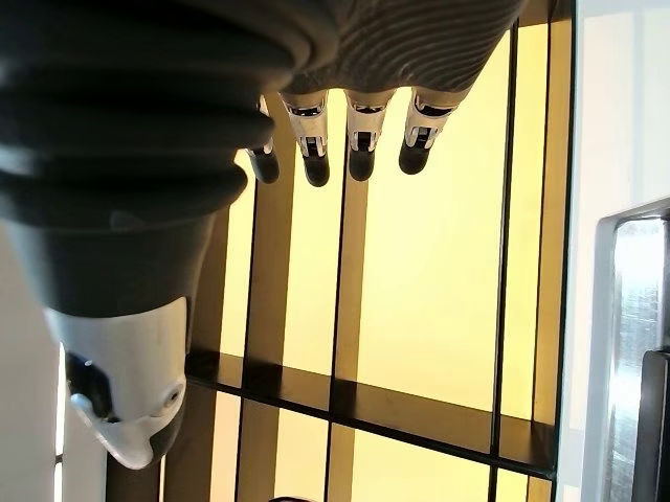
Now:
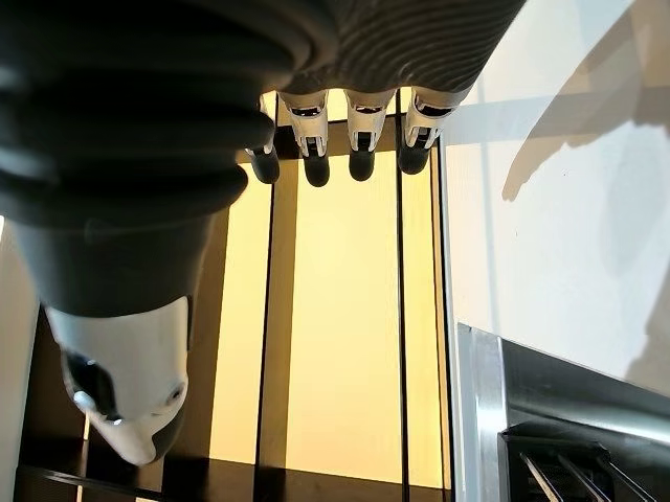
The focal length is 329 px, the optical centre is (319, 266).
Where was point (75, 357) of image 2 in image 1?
on the gripper
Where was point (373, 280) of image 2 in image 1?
[466, 189]
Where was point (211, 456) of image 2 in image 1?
[285, 364]
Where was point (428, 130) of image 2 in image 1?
on the gripper
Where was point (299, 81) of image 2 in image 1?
on the gripper
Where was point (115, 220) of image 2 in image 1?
on the gripper
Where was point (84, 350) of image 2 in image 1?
on the gripper
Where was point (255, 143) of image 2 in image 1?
on the gripper
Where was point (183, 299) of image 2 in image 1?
on the gripper
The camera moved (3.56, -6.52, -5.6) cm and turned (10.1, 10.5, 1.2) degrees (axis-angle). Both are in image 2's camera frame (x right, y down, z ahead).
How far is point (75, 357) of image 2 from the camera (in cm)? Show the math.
Same point in image 1: it moves with the camera, so can't triangulate
Depth by eye ≈ 6.7 cm
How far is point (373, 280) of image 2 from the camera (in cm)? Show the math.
Same point in image 1: (466, 189)
Lens distortion: small
With the camera's turn undone = (466, 189) rotated by (-10.1, -10.5, -1.2) degrees = (395, 249)
Parallax in y = 249 - 280 = -31 px
Pixels from centre = 249 - 266 = -17 px
Depth = (focal length · move down - pixels from centre · move ahead) / parallax = (329 · (-6.52) - (-17) · (-5.6)) / (-31) = (-2145.08 - 95.2) / (-31) = -2240.28 / (-31) = 72.3 cm
